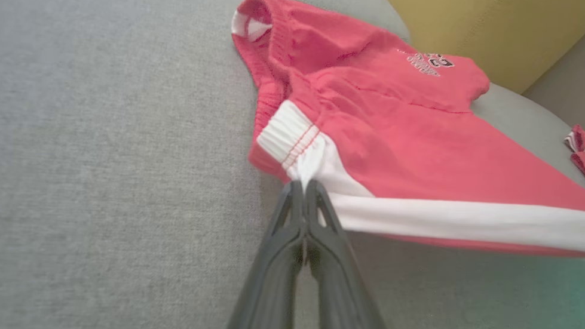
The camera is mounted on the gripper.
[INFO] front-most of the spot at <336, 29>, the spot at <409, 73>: the spot at <336, 29>
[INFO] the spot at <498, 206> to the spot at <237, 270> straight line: 12.2 cm
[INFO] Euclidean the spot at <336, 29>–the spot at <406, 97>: 8.7 cm
